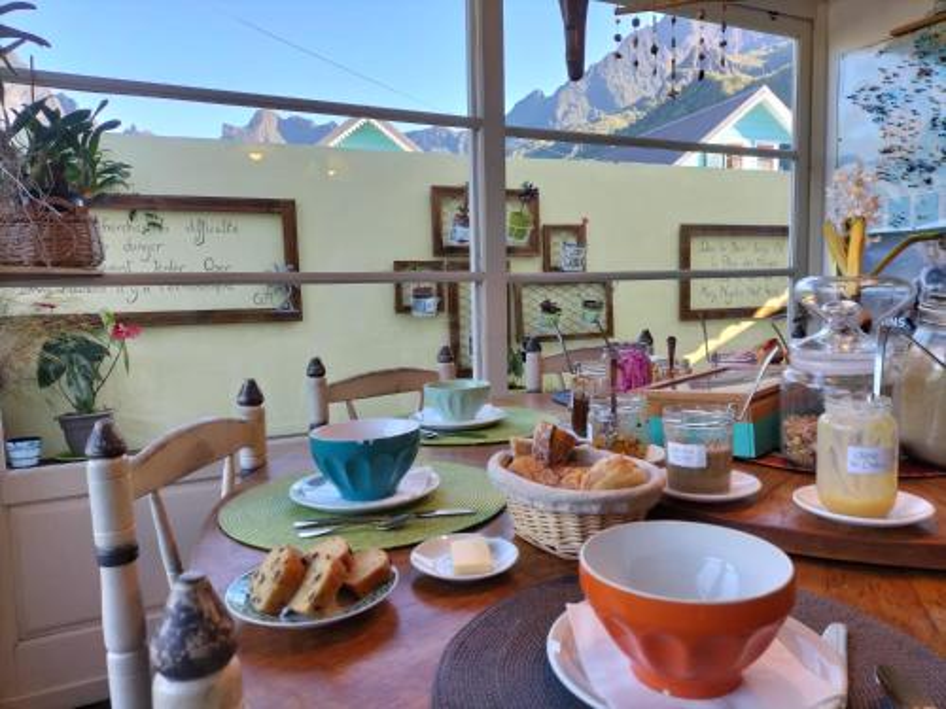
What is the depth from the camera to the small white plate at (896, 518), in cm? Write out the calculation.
Opposite edges: (792, 501), (935, 509)
True span across the line of sight ≈ 16.9 cm
Apparent span = √((935 − 792)² + (509 − 501)²) = 143 px
Focal length ≈ 680 px
Depth = focal length × true span / apparent span = 680 × 16.9 / 143 = 80.4 cm
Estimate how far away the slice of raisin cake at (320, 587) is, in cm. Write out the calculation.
Opposite edges: (335, 556), (305, 615)
True span across the line of sight ≈ 6.3 cm
Apparent span = √((335 − 305)² + (615 − 556)²) = 66 px
Depth = focal length × true span / apparent span = 680 × 6.3 / 66 = 64.9 cm
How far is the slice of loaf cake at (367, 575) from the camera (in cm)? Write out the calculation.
Opposite edges: (360, 549), (360, 597)
True span across the line of sight ≈ 4.7 cm
Apparent span = 597 − 549 = 48 px
Depth = focal length × true span / apparent span = 680 × 4.7 / 48 = 66.6 cm
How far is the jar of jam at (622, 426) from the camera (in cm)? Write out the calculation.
Opposite edges: (633, 395), (633, 457)
True span across the line of sight ≈ 9.1 cm
Apparent span = 457 − 395 = 62 px
Depth = focal length × true span / apparent span = 680 × 9.1 / 62 = 99.8 cm
